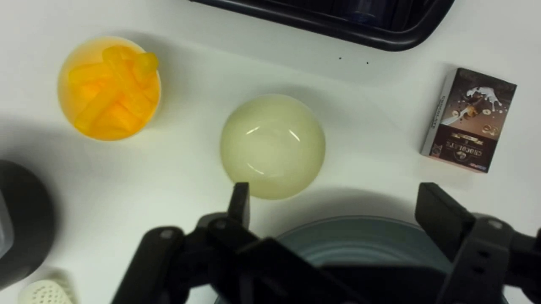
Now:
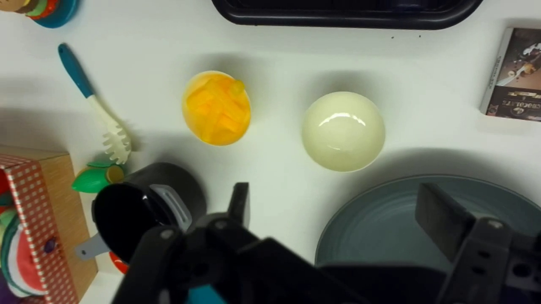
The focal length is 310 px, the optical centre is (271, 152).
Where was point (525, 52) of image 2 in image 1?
[468, 93]
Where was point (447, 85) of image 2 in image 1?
[390, 121]
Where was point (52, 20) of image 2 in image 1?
out of view
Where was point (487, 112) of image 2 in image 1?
[430, 152]
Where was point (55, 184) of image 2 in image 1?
out of view
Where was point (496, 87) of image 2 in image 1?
[440, 125]
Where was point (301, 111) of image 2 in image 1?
[223, 123]
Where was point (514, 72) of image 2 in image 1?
[458, 113]
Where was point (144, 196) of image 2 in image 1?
out of view
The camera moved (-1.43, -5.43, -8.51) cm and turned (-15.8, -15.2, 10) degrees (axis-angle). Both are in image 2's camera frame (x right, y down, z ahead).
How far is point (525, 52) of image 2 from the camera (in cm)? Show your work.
In image 1: (468, 93)
Lens distortion: small
Corrected for the turn = (468, 93) rotated by (15.8, 15.2, -10) degrees = (623, -93)
Parallax in y = -93 − 52 = -145 px
Pixels from centre = -93 − 152 = -245 px
Depth = (focal length × move down − pixels from centre × move ahead) ÷ parallax = (310 × (-5.43) − (-245) × (-8.51)) ÷ (-145) = (-1683.3 − 2084.95) ÷ (-145) = -3768.25 ÷ (-145) = 26.0 cm
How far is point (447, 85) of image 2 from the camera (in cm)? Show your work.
In image 1: (390, 121)
Lens distortion: small
Corrected for the turn = (390, 121) rotated by (15.8, 15.2, -10) degrees = (496, -18)
Parallax in y = -18 − 85 = -103 px
Pixels from centre = -18 − 152 = -170 px
Depth = (focal length × move down − pixels from centre × move ahead) ÷ parallax = (310 × (-5.43) − (-170) × (-8.51)) ÷ (-103) = (-1683.3 − 1446.7) ÷ (-103) = -3130 ÷ (-103) = 30.4 cm
